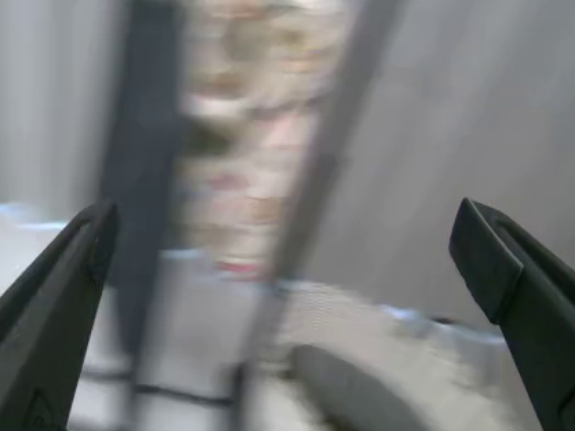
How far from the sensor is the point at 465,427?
30.94 inches

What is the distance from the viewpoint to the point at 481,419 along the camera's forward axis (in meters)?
0.76

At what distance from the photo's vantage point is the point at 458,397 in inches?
31.60

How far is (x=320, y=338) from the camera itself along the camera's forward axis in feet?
3.17

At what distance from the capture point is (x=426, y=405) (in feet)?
2.81

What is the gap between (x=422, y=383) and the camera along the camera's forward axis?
2.823ft
